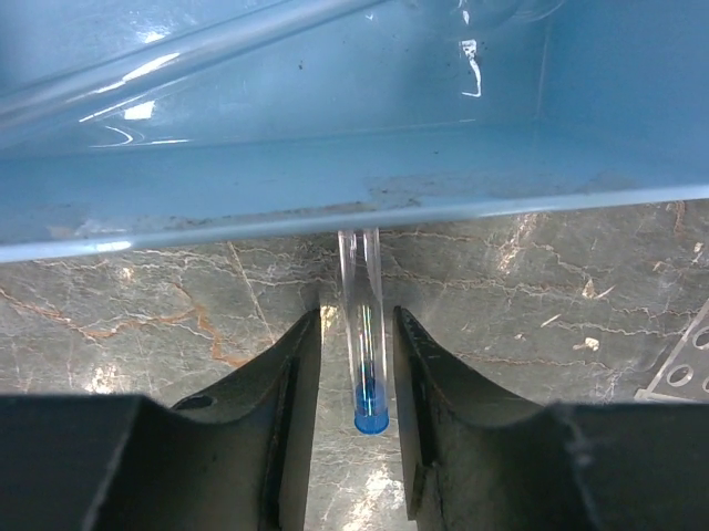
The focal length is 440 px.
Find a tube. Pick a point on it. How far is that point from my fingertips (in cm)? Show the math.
Where the fingertips would meet: at (356, 321), depth ≈ 14.9 cm
Tube: at (360, 264), depth ≈ 14.5 cm
Ahead = object depth − fingertip depth = 14.5 − 14.9 = -0.4 cm
Right of the fingertips ≈ 0.2 cm
Down from the fingertips ≈ -1.9 cm
Total distance = √(ahead² + right² + down²) = √((-0.4)² + 0.2² + (-1.9)²) = 2.0 cm
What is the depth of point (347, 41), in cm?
11.3
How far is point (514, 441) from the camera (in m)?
0.040
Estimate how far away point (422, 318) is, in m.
0.157
